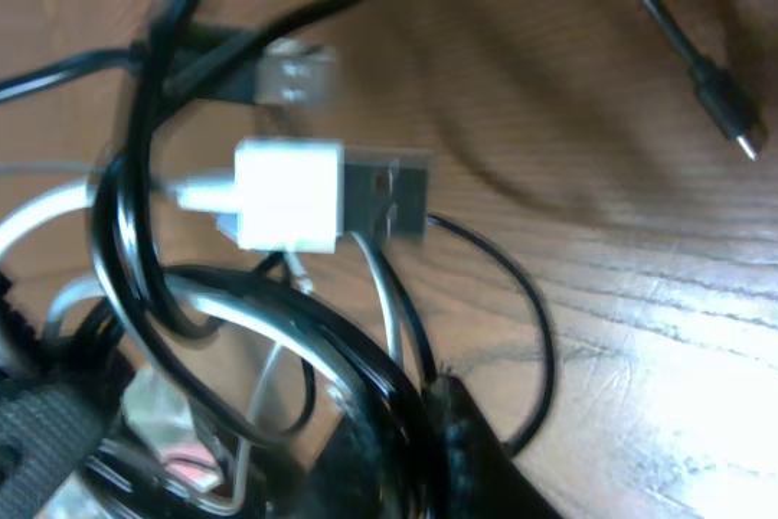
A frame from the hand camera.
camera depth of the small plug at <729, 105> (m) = 0.12
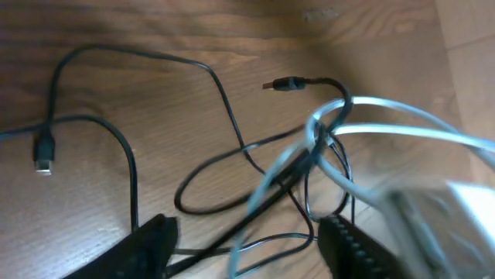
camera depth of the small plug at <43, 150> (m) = 0.17
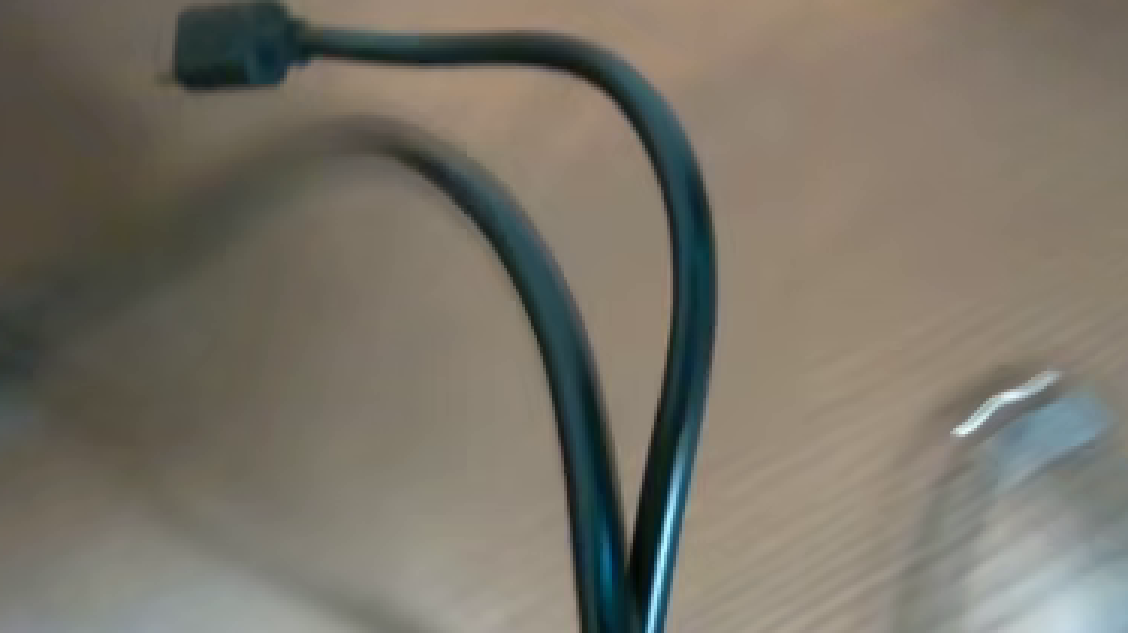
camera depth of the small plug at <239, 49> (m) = 0.20
